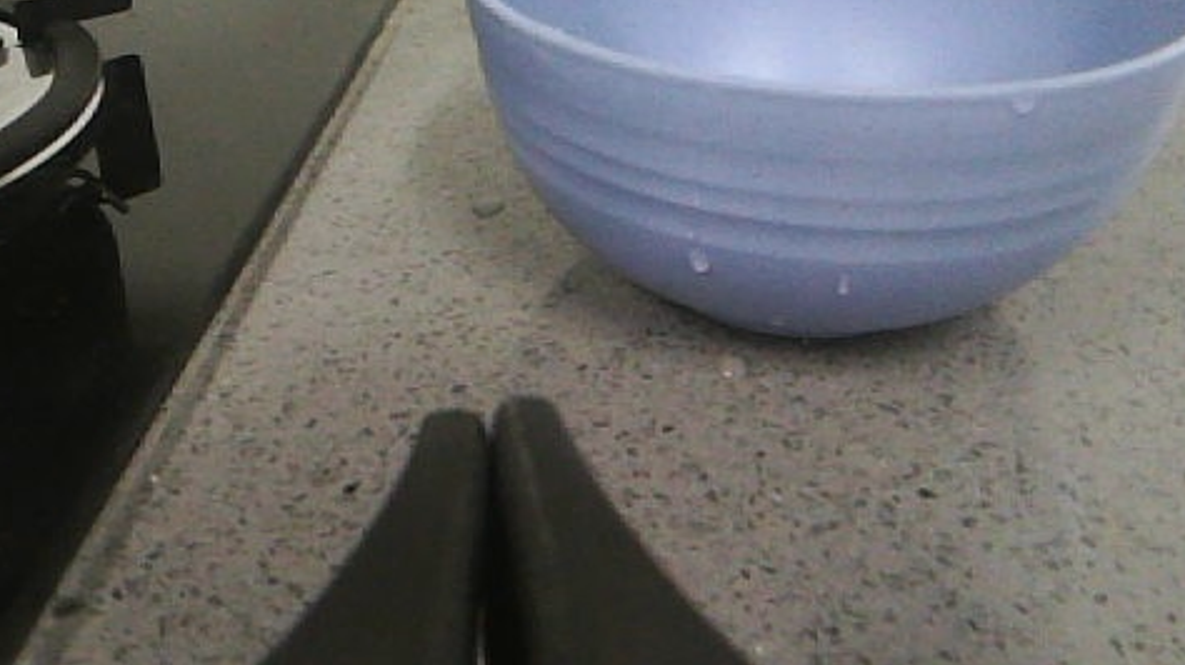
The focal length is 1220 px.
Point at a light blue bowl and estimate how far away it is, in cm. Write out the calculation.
Location: (828, 101)
Edges: (496, 102), (1178, 102)
Apparent span = 1178 - 496 = 682 px
Real span: about 12.0 cm
Distance = focal length * real span / apparent span = 1220 * 12.0 / 682 = 21.5 cm
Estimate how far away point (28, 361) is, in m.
0.251
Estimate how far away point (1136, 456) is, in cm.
23.0
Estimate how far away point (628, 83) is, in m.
0.214
